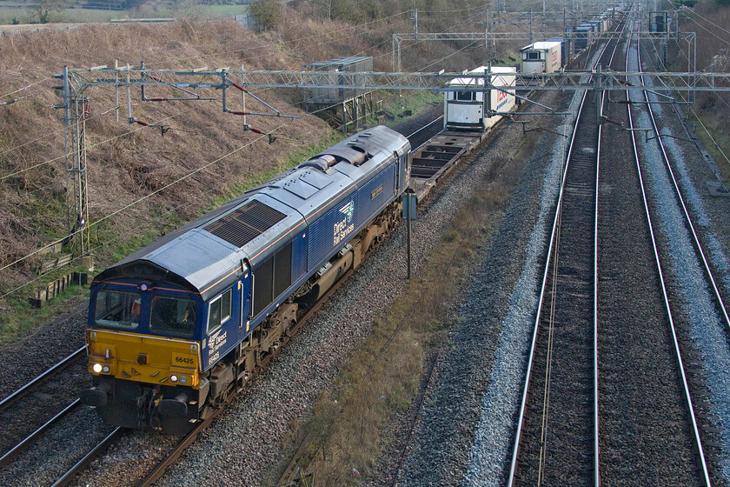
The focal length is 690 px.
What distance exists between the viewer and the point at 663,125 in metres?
38.2

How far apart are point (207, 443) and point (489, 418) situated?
476 cm

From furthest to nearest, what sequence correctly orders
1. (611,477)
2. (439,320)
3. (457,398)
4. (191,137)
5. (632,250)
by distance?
(191,137)
(632,250)
(439,320)
(457,398)
(611,477)

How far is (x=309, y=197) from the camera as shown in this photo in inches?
598

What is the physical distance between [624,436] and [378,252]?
10.4 metres

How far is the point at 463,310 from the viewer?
54.4ft

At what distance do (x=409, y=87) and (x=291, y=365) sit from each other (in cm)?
1046

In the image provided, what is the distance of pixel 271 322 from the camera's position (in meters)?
13.7

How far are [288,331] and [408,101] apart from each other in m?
34.0

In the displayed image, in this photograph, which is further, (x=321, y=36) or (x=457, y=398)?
(x=321, y=36)

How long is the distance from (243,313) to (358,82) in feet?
87.1

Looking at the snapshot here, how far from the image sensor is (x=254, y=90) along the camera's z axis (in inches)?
1494

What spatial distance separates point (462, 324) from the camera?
1577 centimetres

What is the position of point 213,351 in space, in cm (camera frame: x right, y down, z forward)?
(-246, 175, 1112)

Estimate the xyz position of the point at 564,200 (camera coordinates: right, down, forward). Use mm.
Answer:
(7165, -1545, 24641)

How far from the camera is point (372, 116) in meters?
41.6

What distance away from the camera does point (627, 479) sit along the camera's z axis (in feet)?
33.5

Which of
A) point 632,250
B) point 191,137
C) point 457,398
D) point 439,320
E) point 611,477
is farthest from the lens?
point 191,137

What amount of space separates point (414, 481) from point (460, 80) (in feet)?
89.0

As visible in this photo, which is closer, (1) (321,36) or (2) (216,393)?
(2) (216,393)

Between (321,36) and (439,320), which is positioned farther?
(321,36)

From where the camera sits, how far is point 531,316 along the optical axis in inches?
616

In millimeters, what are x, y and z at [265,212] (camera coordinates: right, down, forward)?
(-1986, -616, 13688)
